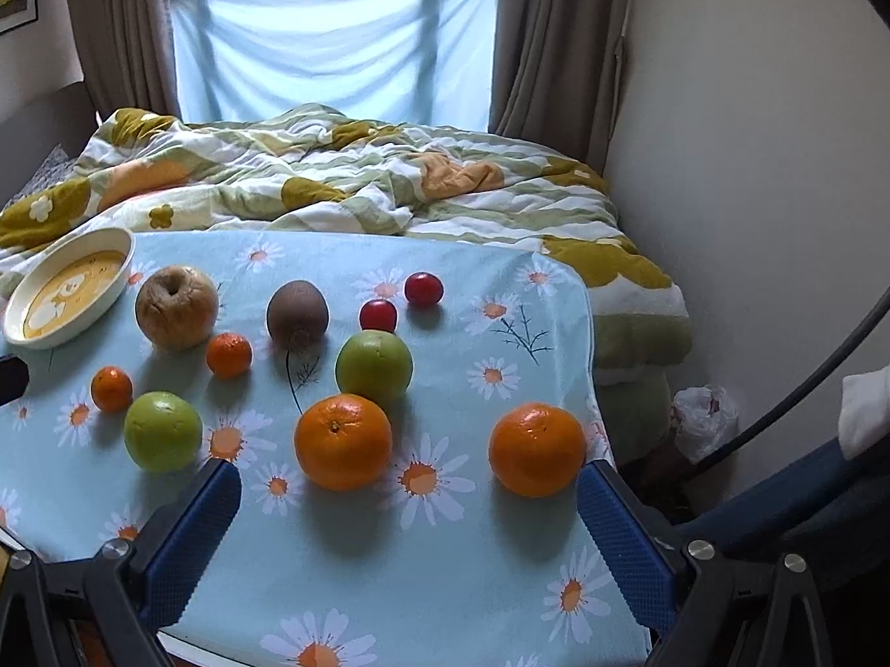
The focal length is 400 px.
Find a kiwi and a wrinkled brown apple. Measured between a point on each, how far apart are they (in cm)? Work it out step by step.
Kiwi: at (299, 314), depth ≈ 29.0 cm
Wrinkled brown apple: at (177, 302), depth ≈ 26.5 cm
Offset across the image ≈ 9.4 cm
Depth offset = 29.0 - 26.5 = 2.5 cm
Distance = √(offset across the image² + depth offset²) = √(9.4² + 2.5²) = 9.7 cm
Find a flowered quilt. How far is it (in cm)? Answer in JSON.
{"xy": [284, 179], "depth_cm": 78.8}
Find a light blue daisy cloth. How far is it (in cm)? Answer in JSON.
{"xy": [432, 582], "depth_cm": 19.8}
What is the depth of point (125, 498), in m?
0.21
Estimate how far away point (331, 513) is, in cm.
22.5
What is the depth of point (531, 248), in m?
0.63
